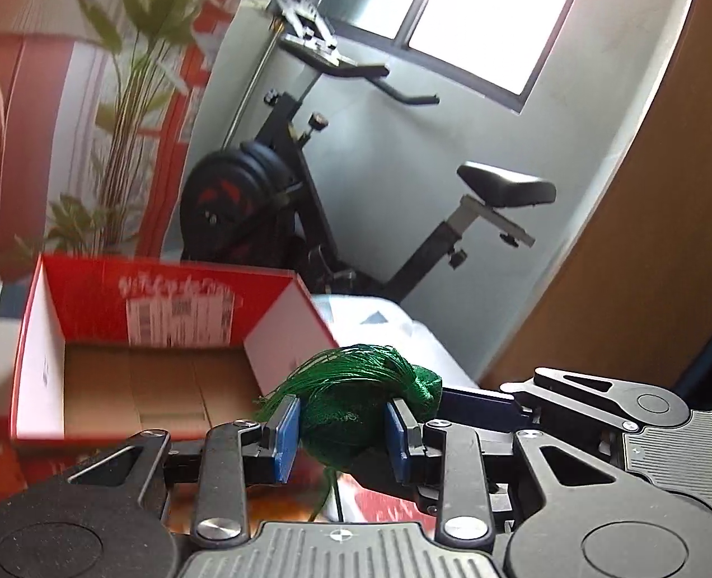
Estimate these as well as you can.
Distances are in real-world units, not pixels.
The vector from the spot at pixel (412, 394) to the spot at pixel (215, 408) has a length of 35 cm.
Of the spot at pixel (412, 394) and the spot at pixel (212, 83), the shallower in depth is the spot at pixel (412, 394).
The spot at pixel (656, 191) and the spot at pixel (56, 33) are 105 cm apart.
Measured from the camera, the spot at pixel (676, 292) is 53 cm away.
